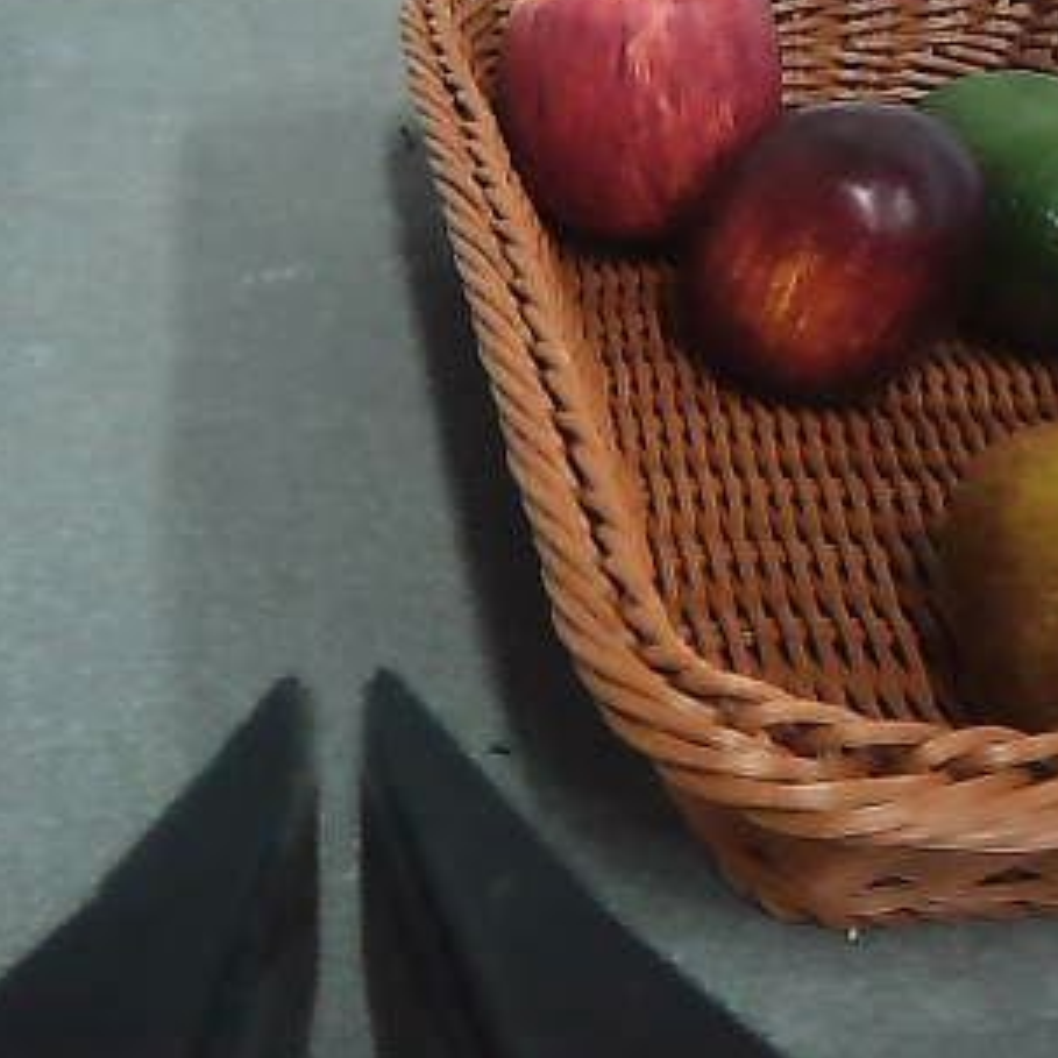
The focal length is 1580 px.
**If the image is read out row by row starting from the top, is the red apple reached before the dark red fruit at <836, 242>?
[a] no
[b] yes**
[b] yes

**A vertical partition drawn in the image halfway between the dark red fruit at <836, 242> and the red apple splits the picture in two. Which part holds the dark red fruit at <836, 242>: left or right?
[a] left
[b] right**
[b] right

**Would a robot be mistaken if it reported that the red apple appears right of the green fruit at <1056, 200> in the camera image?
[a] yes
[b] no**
[a] yes

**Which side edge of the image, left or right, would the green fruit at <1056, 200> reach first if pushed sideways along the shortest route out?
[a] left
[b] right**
[b] right

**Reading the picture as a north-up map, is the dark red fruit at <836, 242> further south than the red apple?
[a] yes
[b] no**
[a] yes

